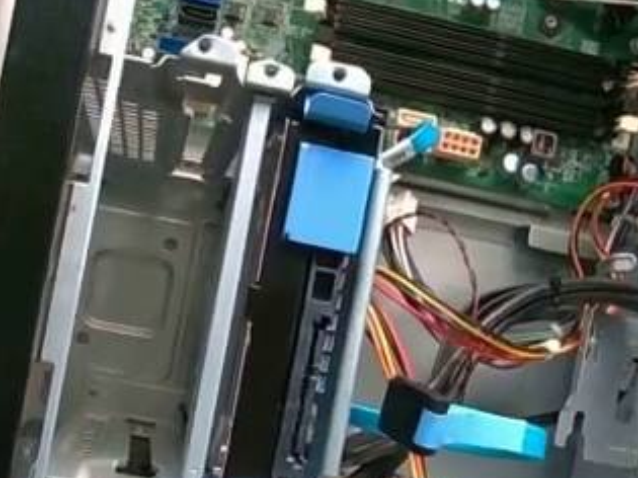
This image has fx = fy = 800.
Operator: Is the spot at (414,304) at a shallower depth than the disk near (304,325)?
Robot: no
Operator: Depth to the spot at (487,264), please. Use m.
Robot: In camera coordinates, the spot at (487,264) has a depth of 0.388 metres.
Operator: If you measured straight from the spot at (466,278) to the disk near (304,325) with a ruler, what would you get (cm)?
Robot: The real-world distance between the spot at (466,278) and the disk near (304,325) is approximately 18.6 centimetres.
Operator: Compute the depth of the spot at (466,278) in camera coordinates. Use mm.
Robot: From the viewpoint of this photo, the spot at (466,278) is 386 millimetres away.
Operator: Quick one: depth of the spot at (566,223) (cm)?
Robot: The spot at (566,223) appears at a camera distance of 39.5 centimetres.
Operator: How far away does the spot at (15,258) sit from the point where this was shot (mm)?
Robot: The camera is separated from the spot at (15,258) by 181 millimetres.
